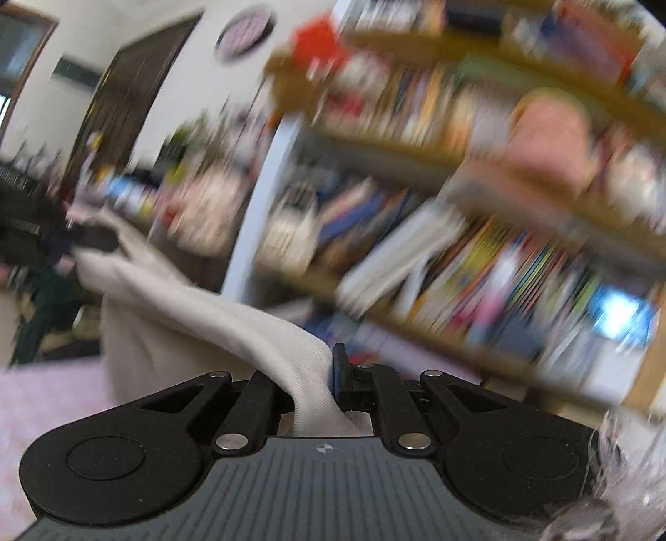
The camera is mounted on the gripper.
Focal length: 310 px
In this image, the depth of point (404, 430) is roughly 59 mm.
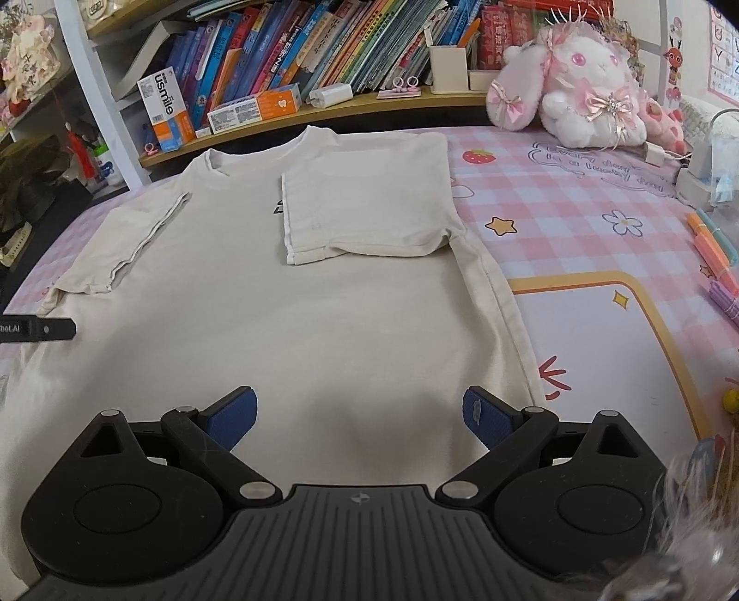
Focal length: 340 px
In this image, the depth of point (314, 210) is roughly 294 mm.
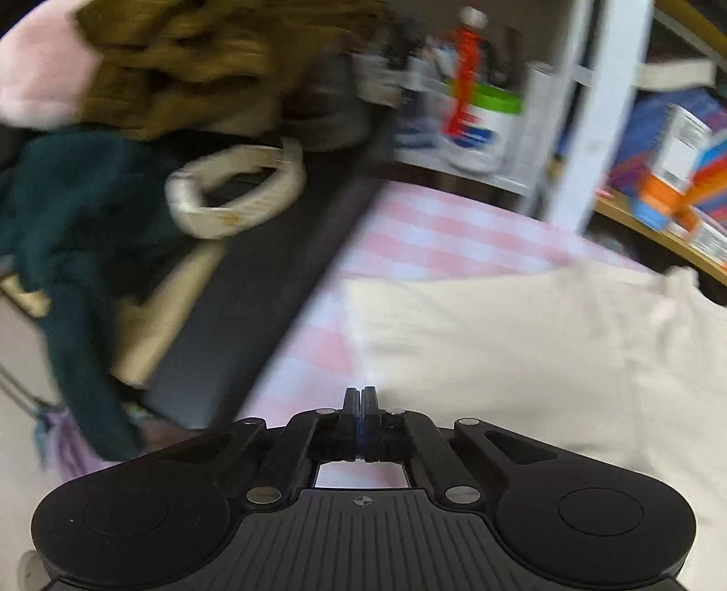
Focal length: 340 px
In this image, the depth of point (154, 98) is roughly 155 mm.
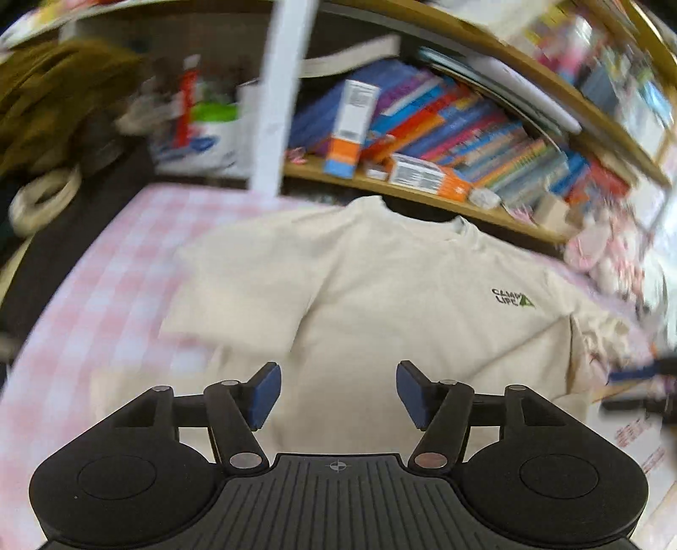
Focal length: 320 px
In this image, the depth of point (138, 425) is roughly 72 mm.
